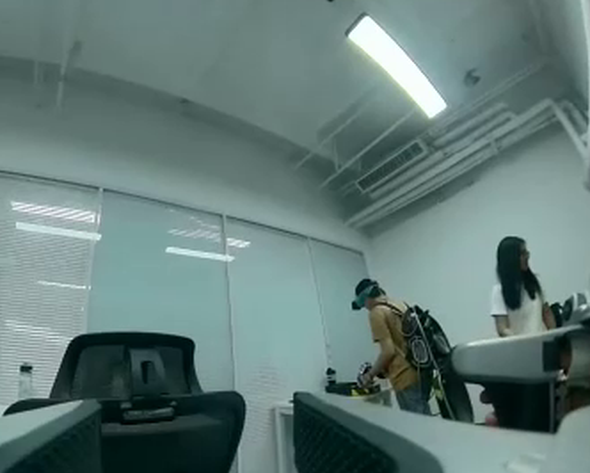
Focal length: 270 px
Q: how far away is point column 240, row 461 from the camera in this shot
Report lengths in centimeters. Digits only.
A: 153.9
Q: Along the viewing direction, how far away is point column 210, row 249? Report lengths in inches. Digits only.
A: 83.5
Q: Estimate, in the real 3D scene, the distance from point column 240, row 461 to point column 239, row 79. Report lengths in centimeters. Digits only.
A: 315.4
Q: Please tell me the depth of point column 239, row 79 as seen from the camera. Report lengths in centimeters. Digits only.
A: 230.0
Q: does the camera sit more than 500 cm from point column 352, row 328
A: no
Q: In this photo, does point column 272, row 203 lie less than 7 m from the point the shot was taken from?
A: yes
